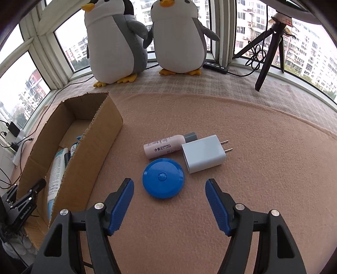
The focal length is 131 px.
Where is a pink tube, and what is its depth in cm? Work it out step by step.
Pixel: (166, 146)
Endpoints: (145, 152), (196, 135)
Size in the image = √((196 - 145)² + (152 - 135)²) = 54 px
True size ≈ 7.0 cm
Depth = focal length × true size / size in the image = 131 × 7.0 / 54 = 17.0 cm
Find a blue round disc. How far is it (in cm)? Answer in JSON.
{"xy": [163, 178], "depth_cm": 14.7}
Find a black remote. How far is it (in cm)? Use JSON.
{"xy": [215, 67], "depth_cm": 27.8}
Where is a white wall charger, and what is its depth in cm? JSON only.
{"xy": [203, 154], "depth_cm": 14.7}
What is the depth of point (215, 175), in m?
0.15
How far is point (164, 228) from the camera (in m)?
0.13
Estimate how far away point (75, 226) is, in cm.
5.6
